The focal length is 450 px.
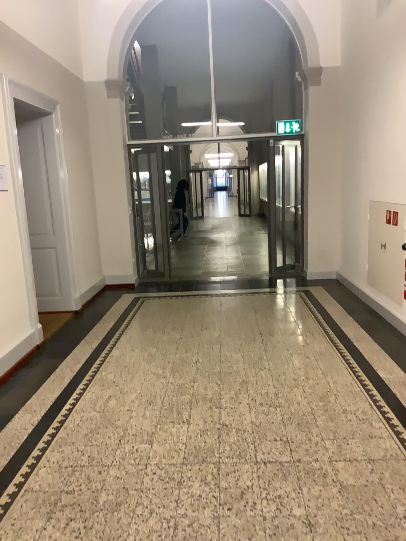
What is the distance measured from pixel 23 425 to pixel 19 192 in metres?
2.13

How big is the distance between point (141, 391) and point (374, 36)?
4345mm

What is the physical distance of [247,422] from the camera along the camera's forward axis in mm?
2850

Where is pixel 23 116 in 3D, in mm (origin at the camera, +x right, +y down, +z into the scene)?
(-1910, -1585, 4816)

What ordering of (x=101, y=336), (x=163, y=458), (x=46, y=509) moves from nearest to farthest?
1. (x=46, y=509)
2. (x=163, y=458)
3. (x=101, y=336)

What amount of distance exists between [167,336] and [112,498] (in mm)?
2319

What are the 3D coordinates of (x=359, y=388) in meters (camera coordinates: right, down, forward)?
(1.13, 0.89, 3.24)

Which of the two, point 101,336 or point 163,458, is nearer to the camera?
point 163,458

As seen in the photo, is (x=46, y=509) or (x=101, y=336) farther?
(x=101, y=336)

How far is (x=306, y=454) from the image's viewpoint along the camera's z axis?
2496 mm

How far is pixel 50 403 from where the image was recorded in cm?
324

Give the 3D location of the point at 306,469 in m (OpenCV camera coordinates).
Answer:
(0.55, 1.08, 2.37)

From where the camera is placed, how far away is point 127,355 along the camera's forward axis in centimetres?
407

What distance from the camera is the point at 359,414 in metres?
2.89

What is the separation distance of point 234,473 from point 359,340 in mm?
2243

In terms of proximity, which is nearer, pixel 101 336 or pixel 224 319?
pixel 101 336

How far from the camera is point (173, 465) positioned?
97.0 inches

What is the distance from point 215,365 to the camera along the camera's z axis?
3.76m

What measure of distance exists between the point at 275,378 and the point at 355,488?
1.30 metres

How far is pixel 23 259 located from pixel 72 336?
38.1 inches

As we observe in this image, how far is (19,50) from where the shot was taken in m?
4.19

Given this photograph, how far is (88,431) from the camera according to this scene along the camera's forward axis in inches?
112

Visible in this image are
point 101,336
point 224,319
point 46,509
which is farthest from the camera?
point 224,319
